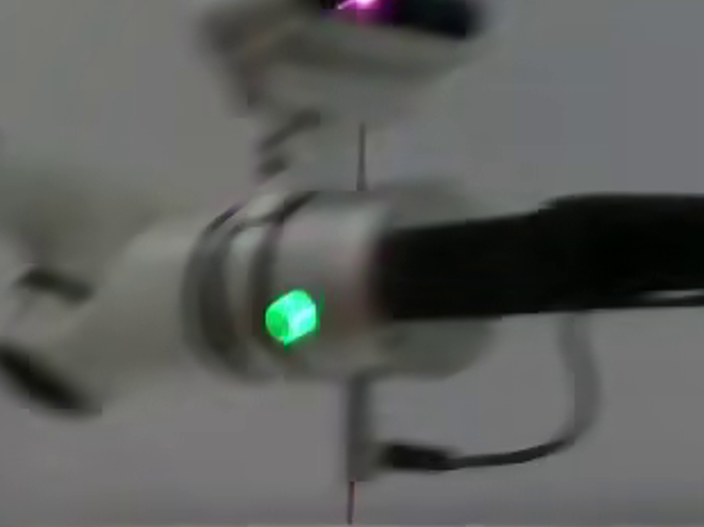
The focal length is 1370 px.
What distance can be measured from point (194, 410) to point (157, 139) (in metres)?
0.14

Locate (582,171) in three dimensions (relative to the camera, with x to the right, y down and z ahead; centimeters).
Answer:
(12.0, -4.8, 71.3)

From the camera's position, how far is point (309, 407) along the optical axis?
714mm

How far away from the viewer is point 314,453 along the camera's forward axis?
0.72 m

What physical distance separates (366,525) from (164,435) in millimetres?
114

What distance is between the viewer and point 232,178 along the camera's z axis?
27.12 inches

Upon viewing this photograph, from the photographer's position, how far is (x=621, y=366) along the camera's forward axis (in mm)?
731

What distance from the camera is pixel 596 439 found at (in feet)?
2.41

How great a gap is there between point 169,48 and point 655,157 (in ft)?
0.84

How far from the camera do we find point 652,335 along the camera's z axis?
2.396ft

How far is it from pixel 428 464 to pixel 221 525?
0.11 meters

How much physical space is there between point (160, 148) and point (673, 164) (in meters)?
0.27

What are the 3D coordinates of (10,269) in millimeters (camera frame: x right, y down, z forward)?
(-170, 3, 684)

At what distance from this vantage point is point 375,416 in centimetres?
71.9

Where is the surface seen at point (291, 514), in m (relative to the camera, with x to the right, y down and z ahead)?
(-0.031, 0.129, 0.720)

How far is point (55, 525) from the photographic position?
705 mm

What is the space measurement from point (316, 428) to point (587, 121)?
0.21 m

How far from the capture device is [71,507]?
0.71 meters
